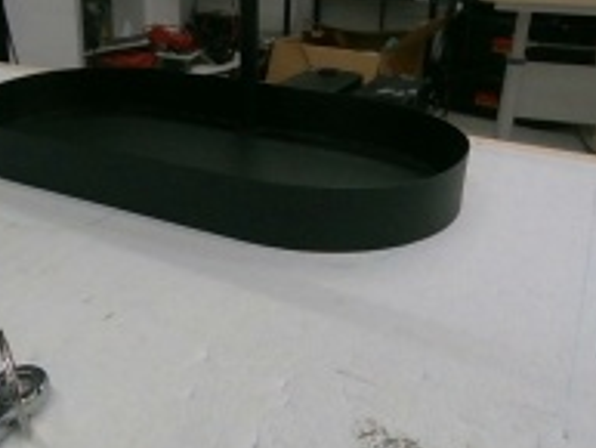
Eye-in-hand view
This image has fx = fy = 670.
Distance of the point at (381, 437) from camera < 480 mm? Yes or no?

yes

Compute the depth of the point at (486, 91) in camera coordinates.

around 111 in

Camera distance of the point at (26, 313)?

around 9 in

